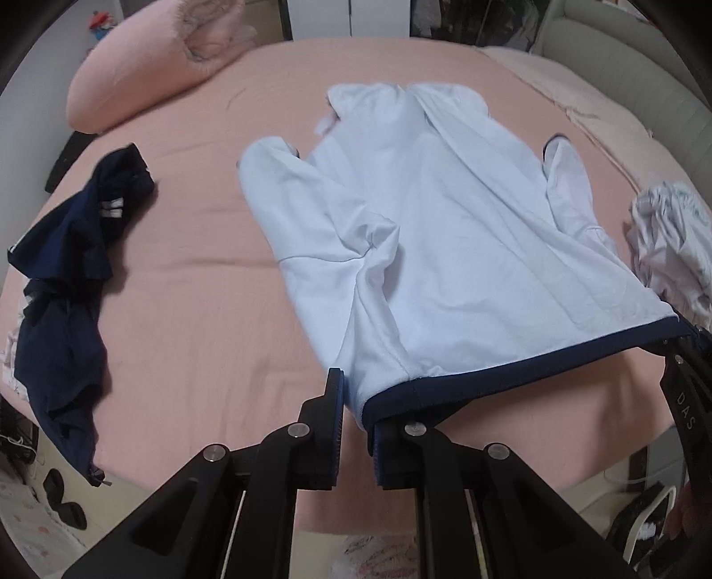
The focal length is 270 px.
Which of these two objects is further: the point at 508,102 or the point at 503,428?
the point at 508,102

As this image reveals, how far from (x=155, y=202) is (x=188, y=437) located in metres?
0.30

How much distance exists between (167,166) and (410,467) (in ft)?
1.61

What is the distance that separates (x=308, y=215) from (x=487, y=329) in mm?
146

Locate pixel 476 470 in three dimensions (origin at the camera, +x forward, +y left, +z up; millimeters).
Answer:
(64, -36, -47)

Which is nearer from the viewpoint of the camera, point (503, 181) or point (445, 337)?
point (445, 337)

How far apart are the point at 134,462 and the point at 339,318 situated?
0.22 metres

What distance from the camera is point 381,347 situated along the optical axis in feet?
0.40

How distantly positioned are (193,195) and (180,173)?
0.08 m

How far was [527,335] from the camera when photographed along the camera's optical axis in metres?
0.15

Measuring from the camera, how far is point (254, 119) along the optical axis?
0.37 m

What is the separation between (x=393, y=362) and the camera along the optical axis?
0.371 feet

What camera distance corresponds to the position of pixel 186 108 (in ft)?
1.51

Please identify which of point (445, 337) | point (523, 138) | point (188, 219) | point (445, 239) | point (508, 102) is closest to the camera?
point (445, 337)

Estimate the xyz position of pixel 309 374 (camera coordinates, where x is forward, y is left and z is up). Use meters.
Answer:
(0.190, 0.029, -0.046)

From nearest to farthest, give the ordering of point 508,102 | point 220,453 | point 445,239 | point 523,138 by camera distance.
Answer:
point 220,453 < point 445,239 < point 523,138 < point 508,102

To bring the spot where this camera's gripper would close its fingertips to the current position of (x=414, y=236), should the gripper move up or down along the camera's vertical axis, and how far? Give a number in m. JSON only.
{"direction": "up", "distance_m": 0.086}

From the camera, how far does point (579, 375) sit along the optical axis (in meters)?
0.17

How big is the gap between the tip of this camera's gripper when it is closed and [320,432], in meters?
0.05

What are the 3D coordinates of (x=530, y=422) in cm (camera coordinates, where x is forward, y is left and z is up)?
(16.1, -13.1, -8.4)

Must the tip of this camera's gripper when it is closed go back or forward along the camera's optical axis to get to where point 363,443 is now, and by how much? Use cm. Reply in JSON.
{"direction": "forward", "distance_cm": 3.7}

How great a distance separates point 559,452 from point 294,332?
232mm

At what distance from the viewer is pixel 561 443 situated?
0.497 ft

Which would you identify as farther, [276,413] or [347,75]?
[347,75]

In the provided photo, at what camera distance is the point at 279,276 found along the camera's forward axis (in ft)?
0.74

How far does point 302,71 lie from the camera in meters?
0.48

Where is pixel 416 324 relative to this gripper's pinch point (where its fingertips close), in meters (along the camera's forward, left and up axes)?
(0.031, -0.039, 0.025)
